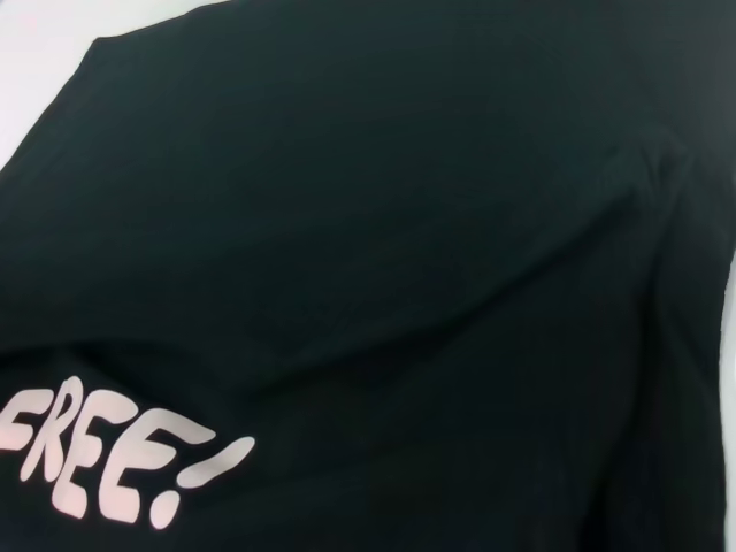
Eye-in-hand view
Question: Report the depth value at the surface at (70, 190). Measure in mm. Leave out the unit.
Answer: 483

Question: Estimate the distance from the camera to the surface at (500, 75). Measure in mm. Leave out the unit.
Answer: 354

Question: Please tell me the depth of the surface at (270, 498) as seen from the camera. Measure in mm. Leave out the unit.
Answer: 258

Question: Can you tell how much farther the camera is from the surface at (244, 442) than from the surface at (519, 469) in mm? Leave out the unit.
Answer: 57

